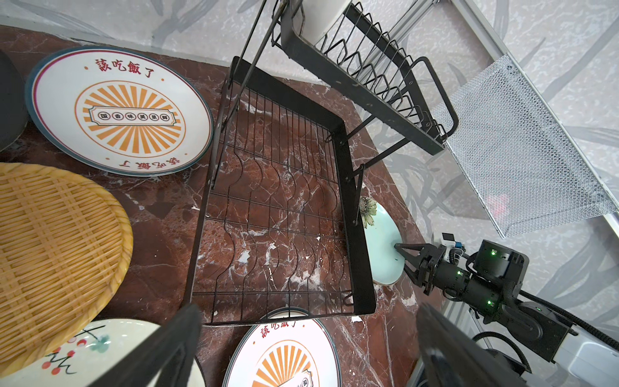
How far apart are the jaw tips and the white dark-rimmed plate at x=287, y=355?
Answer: 10.8 in
